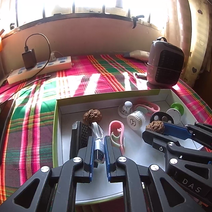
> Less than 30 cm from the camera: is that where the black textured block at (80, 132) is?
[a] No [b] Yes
[b] Yes
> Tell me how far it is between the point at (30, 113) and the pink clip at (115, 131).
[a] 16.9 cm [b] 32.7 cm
[a] 16.9 cm
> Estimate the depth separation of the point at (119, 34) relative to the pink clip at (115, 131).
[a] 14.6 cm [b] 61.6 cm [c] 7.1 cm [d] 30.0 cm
[d] 30.0 cm
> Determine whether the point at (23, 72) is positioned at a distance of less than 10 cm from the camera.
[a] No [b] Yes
[a] No
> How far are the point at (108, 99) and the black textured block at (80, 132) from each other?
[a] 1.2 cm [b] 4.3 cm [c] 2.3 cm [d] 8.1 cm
[d] 8.1 cm
